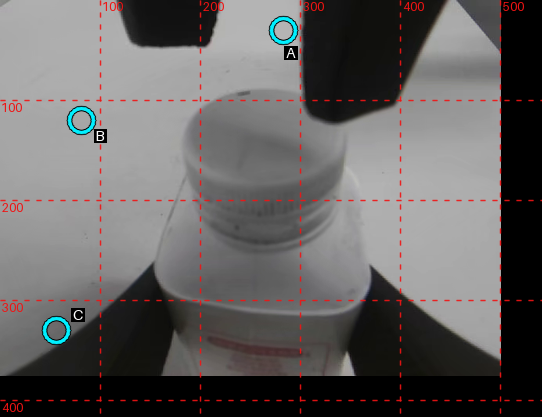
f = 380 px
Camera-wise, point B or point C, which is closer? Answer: point C
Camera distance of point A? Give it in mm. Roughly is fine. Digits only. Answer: 352
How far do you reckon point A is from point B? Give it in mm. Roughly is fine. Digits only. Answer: 197
